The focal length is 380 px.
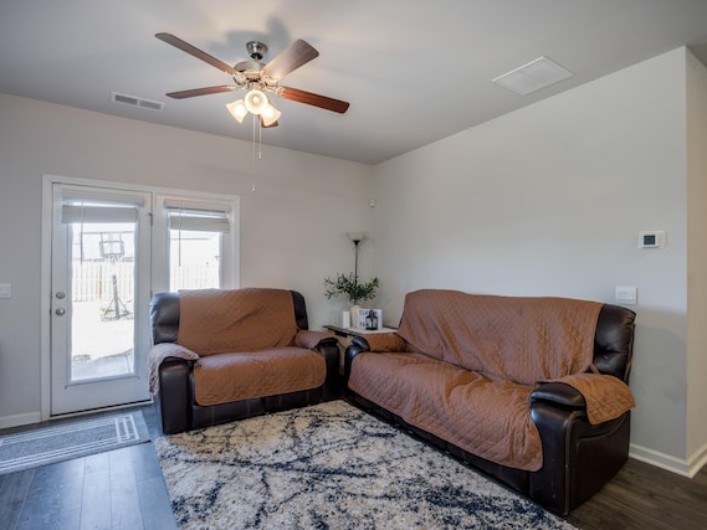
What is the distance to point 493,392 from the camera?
240cm

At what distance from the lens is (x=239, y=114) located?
94.0 inches

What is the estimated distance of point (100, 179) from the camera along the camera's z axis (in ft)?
11.2

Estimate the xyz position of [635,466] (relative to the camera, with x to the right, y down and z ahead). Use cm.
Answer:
(183, 130, 244)

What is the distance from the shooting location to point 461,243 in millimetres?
3785

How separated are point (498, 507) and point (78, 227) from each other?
152 inches

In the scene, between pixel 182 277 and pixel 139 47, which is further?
pixel 182 277

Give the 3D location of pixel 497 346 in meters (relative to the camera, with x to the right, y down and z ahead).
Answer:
(1.12, 0.64, 2.93)

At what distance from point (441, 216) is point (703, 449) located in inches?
107

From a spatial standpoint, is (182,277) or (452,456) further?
(182,277)

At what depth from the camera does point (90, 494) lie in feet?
7.02

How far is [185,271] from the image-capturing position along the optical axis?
3.86m

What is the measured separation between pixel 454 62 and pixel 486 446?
2450 mm

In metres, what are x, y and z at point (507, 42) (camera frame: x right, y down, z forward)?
(0.94, -1.36, 2.30)

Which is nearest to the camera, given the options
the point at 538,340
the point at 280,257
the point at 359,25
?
the point at 359,25

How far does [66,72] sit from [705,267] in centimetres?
464

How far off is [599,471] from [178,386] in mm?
2810

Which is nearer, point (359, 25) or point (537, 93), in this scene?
point (359, 25)

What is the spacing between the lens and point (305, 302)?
437cm

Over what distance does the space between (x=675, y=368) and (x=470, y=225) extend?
1.91 metres

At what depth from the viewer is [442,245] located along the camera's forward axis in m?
3.99

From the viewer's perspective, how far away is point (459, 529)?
1.82 metres

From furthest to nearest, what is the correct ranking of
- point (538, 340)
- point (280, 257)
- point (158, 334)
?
1. point (280, 257)
2. point (158, 334)
3. point (538, 340)
